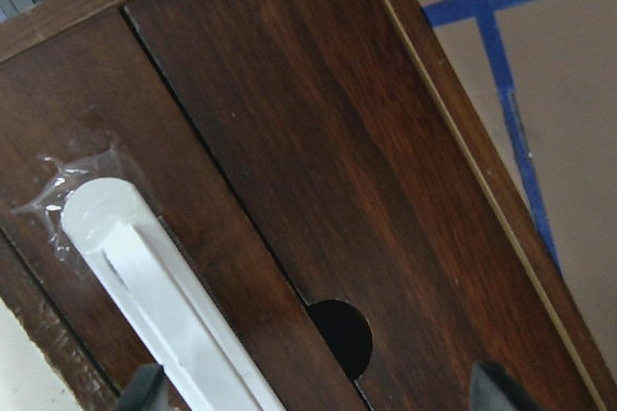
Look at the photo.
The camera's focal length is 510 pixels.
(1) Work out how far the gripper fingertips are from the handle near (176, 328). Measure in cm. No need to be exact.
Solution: Approximately 5 centimetres.
